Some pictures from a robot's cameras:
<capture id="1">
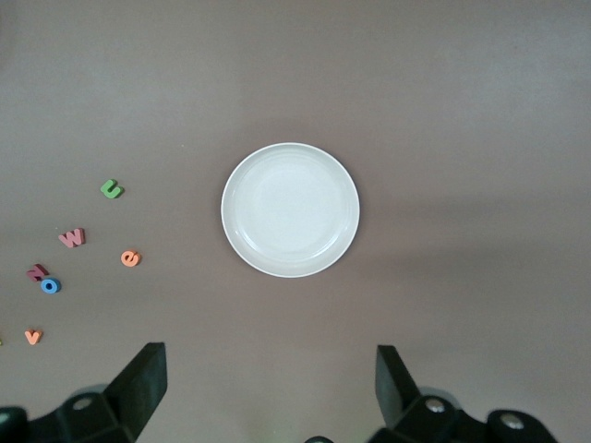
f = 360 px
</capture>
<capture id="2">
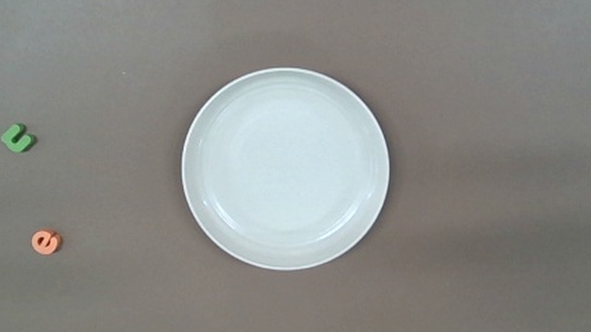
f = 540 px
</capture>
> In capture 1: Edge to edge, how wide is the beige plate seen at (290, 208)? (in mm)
200 millimetres.
